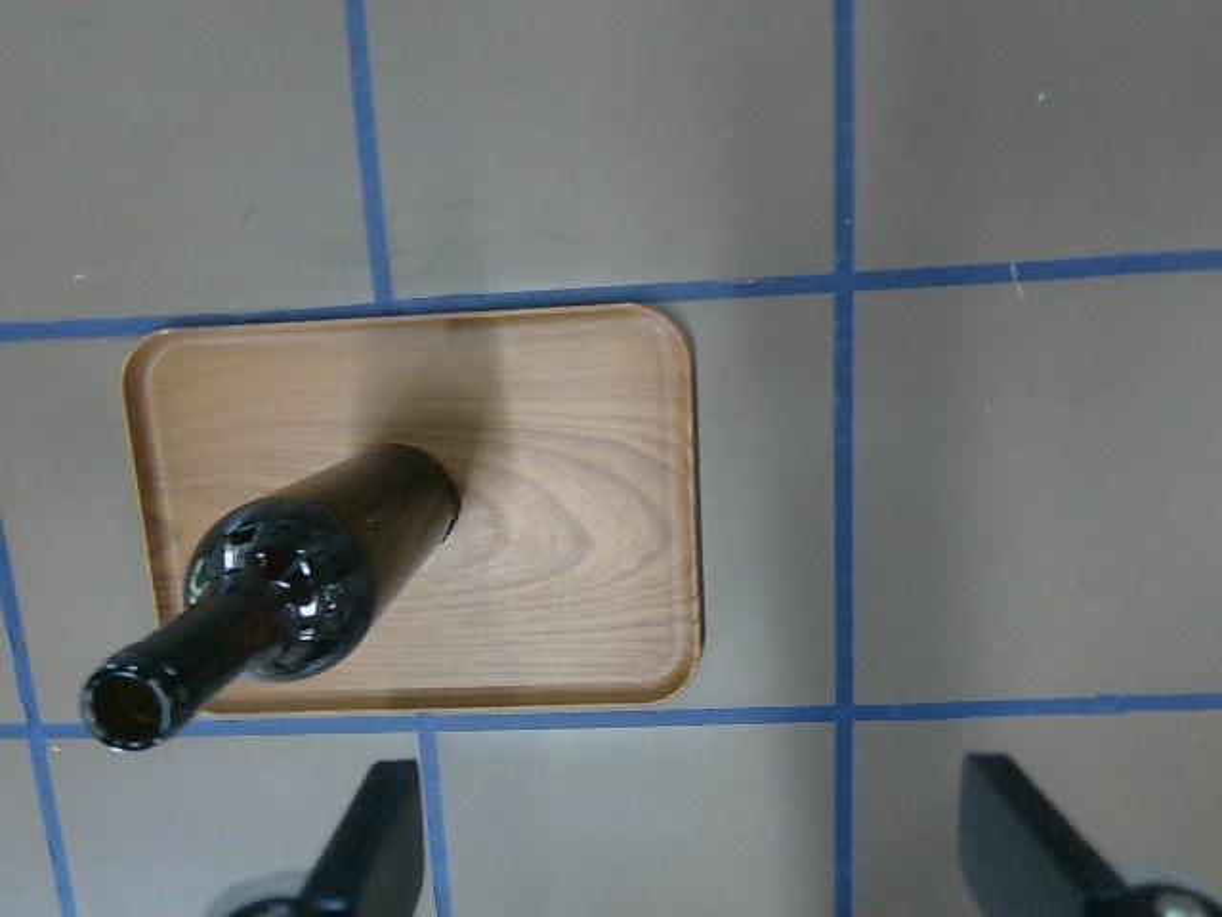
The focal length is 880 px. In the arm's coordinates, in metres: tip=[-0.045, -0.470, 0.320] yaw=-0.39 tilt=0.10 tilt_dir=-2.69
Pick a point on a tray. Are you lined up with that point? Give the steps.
Tray: at (558, 600)
Where the gripper would land: (680, 459)
Error right in the picture ≈ -0.068 m
Error up in the picture ≈ -0.081 m
Picture right, in the arm's axes = (cos(yaw), sin(yaw)) = (cos(-0.39), sin(-0.39)) = (0.925, -0.380)
Picture up, in the arm's axes = (-sin(yaw), cos(yaw)) = (0.380, 0.925)
Move = error right × picture right + error up × picture up = -0.068 × (0.925, -0.380) + (-0.081) × (0.380, 0.925) = (-0.094, -0.049) m
New position = tip + move = (-0.045, -0.470) + (-0.094, -0.049) = (-0.139, -0.519) m
Length of the move = √((-0.094)² + (-0.049)²) = 0.106 m
Lined up (within 0.02 m)? 0.106 ≥ 0.02, so no
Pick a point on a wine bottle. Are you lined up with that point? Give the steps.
Wine bottle: at (291, 577)
Where the gripper would land: (680, 459)
Error right in the picture ≈ -0.141 m
Error up in the picture ≈ -0.012 m
Picture right, in the arm's axes = (cos(yaw), sin(yaw)) = (cos(-0.39), sin(-0.39)) = (0.925, -0.380)
Picture up, in the arm's axes = (-sin(yaw), cos(yaw)) = (0.380, 0.925)
Move = error right × picture right + error up × picture up = -0.141 × (0.925, -0.380) + (-0.012) × (0.380, 0.925) = (-0.135, 0.042) m
New position = tip + move = (-0.045, -0.470) + (-0.135, 0.042) = (-0.180, -0.428) m
Length of the move = √((-0.135)² + 0.042²) = 0.141 m
Lined up (within 0.02 m)? 0.141 ≥ 0.02, so no
